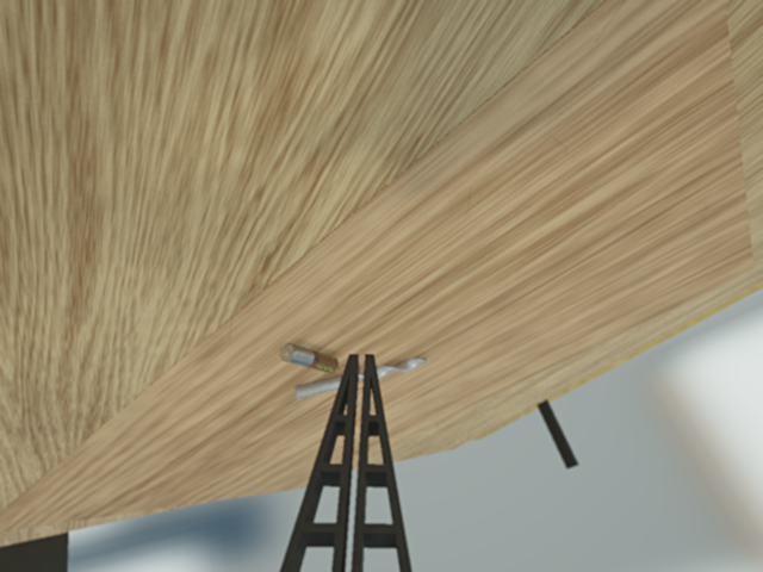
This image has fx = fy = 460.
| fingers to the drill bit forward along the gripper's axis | 4.0 inches. |
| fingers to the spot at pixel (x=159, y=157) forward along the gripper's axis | 1.2 inches. |
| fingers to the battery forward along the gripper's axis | 3.0 inches. |
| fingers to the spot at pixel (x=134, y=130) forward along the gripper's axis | 1.1 inches. |
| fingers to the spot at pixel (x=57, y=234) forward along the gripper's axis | 1.0 inches. |
